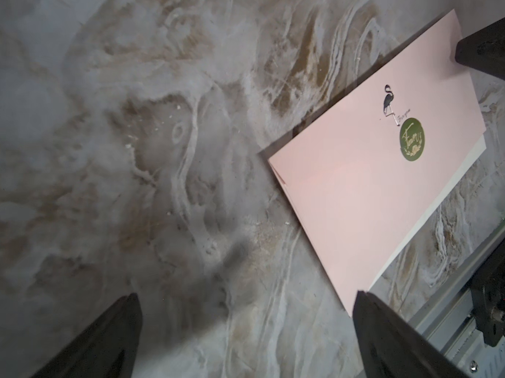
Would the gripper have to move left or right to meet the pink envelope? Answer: right
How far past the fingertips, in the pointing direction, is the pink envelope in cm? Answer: 8.4
